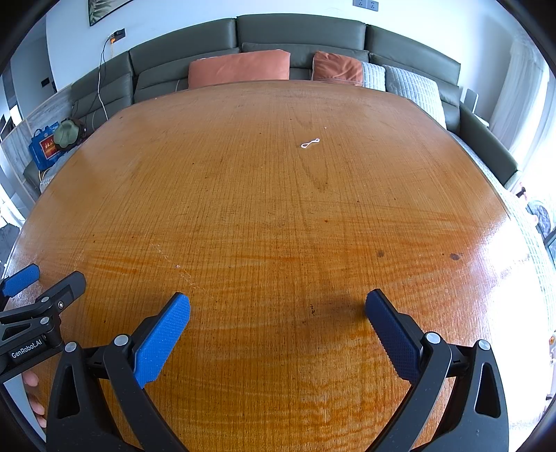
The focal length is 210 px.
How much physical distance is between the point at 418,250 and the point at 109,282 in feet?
0.717

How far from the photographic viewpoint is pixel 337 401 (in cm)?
7.8

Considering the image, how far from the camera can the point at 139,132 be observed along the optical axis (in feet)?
0.831

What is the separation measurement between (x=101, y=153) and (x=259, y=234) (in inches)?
12.00

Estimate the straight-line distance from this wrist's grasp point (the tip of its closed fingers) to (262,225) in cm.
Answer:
4.5

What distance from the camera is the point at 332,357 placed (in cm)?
9.2

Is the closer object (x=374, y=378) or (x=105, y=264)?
(x=374, y=378)

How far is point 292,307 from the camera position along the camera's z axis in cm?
10.8

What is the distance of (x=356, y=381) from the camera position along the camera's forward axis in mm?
83

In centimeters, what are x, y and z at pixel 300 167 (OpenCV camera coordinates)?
(2.0, -5.8, 17.7)

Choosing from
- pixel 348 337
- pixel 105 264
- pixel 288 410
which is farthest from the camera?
pixel 105 264

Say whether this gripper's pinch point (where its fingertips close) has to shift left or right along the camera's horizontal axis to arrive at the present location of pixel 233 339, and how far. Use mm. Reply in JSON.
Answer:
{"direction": "left", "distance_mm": 24}

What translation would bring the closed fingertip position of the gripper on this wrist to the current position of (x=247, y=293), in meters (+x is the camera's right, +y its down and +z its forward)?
(-0.017, -0.005, -0.016)

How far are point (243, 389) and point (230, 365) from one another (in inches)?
0.56

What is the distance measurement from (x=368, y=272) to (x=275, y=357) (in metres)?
0.072

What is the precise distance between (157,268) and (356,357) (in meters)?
0.128

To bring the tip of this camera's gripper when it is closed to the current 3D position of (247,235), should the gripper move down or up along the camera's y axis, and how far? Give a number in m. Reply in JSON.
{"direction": "up", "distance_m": 0.036}

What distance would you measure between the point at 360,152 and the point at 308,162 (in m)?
0.062

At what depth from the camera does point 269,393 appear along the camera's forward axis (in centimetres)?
8.2

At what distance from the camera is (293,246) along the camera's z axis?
13.0 cm

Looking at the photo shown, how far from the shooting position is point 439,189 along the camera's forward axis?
0.166 m

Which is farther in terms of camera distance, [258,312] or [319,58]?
[319,58]

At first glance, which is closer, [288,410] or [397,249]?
[288,410]

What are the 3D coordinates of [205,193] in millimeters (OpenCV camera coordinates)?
(-56, -33, 159)

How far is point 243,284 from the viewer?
116mm

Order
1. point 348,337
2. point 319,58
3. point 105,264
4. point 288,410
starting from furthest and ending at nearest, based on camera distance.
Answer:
point 319,58, point 105,264, point 348,337, point 288,410

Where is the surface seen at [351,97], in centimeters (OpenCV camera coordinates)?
(13.6, -25.2, 31.4)
